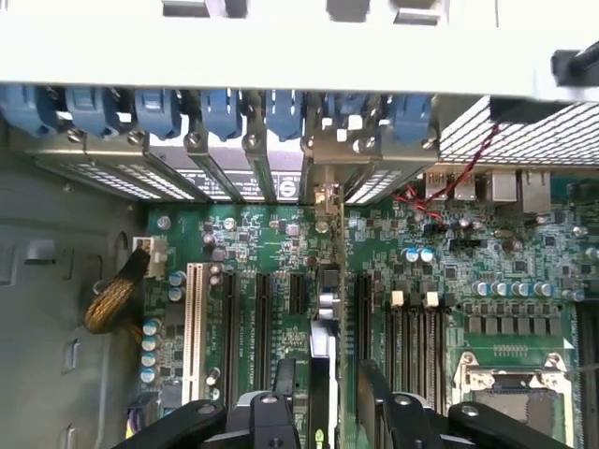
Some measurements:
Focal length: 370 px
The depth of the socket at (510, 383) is 22.9 centimetres.
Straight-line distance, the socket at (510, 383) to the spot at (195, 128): 23.7 centimetres.
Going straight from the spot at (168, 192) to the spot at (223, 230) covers 4.7 centimetres.
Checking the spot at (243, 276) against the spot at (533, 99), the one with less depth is the spot at (533, 99).
